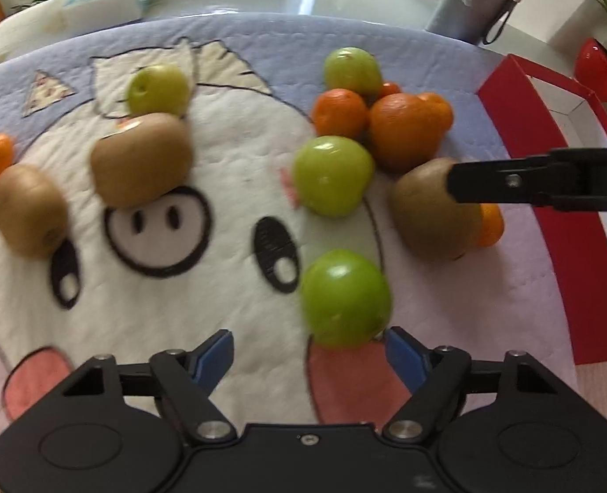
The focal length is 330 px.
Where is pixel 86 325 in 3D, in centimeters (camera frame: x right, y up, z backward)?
(-12.4, -4.4, -15.4)

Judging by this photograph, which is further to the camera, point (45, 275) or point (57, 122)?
point (57, 122)

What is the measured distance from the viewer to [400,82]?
10.41 inches

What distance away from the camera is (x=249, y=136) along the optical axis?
21.3 centimetres

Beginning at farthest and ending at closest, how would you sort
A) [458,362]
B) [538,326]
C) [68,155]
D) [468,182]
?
1. [538,326]
2. [68,155]
3. [468,182]
4. [458,362]

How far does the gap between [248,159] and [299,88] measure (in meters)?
0.081

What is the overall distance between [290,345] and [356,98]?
163mm

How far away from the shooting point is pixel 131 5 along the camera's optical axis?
0.811 ft

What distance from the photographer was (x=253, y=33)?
0.796ft

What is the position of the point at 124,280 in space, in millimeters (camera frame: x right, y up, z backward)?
(-102, -19, -167)

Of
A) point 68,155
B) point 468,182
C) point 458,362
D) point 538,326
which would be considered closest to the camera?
point 458,362

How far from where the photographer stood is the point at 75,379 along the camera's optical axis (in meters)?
0.071

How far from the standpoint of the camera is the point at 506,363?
8.0 centimetres

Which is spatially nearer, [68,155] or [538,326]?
[68,155]

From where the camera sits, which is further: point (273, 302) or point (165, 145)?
point (273, 302)

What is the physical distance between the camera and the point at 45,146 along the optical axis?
0.181 meters

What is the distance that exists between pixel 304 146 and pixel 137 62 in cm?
16.8

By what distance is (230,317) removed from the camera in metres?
0.173

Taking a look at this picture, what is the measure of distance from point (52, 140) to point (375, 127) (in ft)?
0.771

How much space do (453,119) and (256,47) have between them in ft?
0.576

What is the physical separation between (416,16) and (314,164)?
373 mm

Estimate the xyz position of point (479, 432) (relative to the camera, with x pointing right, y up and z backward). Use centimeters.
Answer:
(3.6, -3.8, -5.2)

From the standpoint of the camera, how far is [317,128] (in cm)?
21.6
